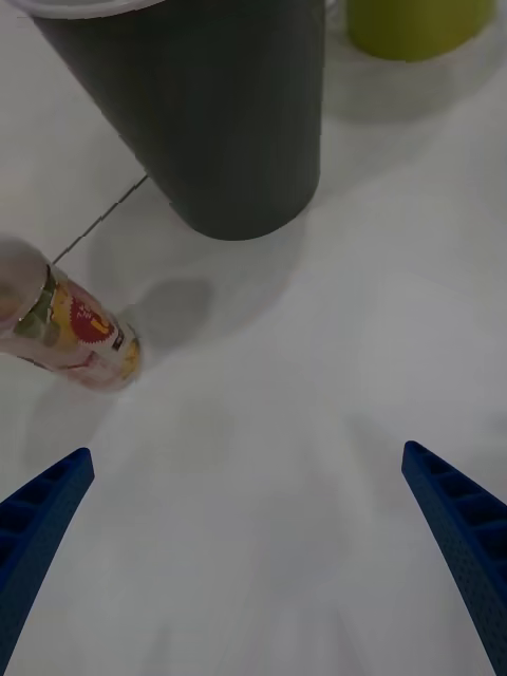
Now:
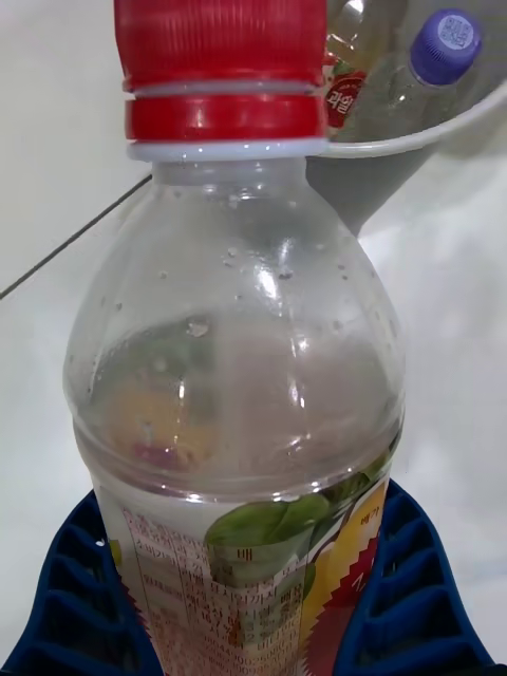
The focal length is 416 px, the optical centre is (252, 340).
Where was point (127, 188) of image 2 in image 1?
[98, 212]
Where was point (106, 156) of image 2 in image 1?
[82, 193]
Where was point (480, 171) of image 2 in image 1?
[426, 126]
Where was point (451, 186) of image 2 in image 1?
[399, 144]
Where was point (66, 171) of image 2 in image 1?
[50, 211]
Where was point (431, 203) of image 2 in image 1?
[381, 163]
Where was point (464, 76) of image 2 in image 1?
out of view
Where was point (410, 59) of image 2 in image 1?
out of view
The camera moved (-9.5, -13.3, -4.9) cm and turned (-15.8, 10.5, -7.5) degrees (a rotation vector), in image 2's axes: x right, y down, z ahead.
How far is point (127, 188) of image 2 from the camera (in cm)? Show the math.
In image 1: (98, 212)
Lens distortion: small
Without the rotation = (98, 212) rotated by (15.8, -10.5, 7.5) degrees = (3, 18)
Disparity in y = 18 - 188 = -170 px
Pixels from centre = 18 - 340 = -322 px
Depth = (focal length × move down - pixels from centre × move ahead) / disparity = (416 × (-13.3) - (-322) × (-4.9)) / (-170) = (-5532.8 - 1577.8) / (-170) = -7110.6 / (-170) = 41.8 cm
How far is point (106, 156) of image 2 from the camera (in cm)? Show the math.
In image 1: (82, 193)
Lens distortion: small
Without the rotation = (82, 193) rotated by (15.8, -10.5, 7.5) degrees = (-20, -15)
Disparity in y = -15 - 156 = -171 px
Pixels from centre = -15 - 340 = -355 px
Depth = (focal length × move down - pixels from centre × move ahead) / disparity = (416 × (-13.3) - (-355) × (-4.9)) / (-171) = (-5532.8 - 1739.5) / (-171) = -7272.3 / (-171) = 42.5 cm
